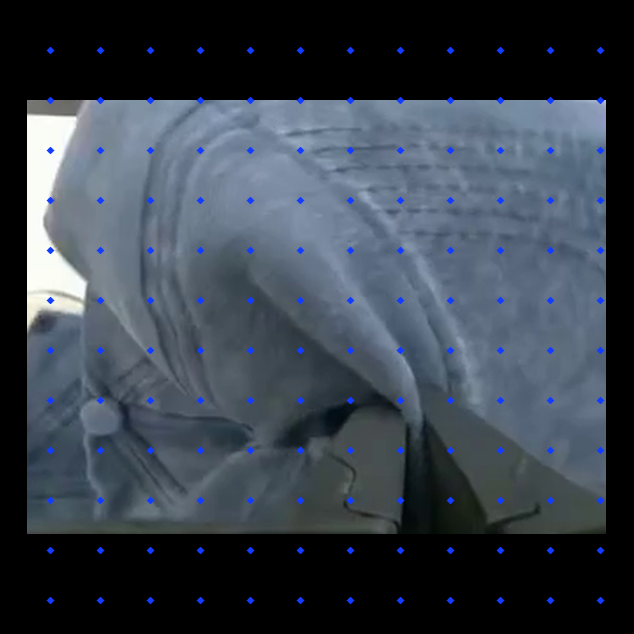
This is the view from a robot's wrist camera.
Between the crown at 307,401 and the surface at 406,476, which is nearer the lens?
surface at 406,476
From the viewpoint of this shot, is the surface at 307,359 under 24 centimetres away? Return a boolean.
True
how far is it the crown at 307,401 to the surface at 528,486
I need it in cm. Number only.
4.7
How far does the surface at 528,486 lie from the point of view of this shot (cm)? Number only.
6.4
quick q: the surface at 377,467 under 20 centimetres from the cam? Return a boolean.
True
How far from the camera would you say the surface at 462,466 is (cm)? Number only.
7.0
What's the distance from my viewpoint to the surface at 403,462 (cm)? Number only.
7.3
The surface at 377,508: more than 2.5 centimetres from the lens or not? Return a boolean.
True
